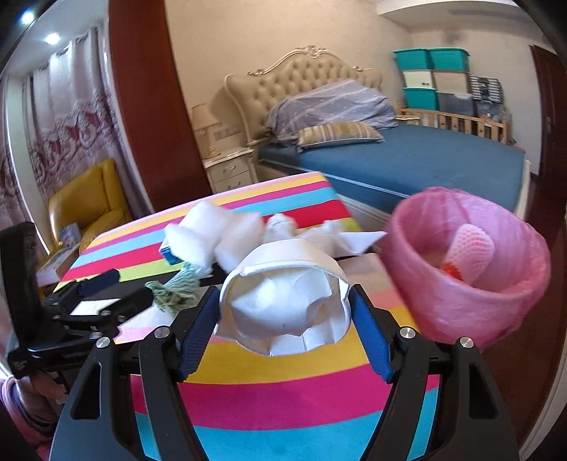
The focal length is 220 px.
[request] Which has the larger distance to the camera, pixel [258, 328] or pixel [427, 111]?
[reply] pixel [427, 111]
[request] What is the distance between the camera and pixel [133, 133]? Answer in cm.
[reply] 64.0 cm
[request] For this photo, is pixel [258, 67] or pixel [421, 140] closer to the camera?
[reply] pixel [421, 140]
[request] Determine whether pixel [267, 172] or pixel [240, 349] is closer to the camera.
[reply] pixel [240, 349]
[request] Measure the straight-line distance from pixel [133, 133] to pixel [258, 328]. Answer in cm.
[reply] 91.4 cm
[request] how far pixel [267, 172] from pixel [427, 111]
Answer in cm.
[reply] 254.8 cm
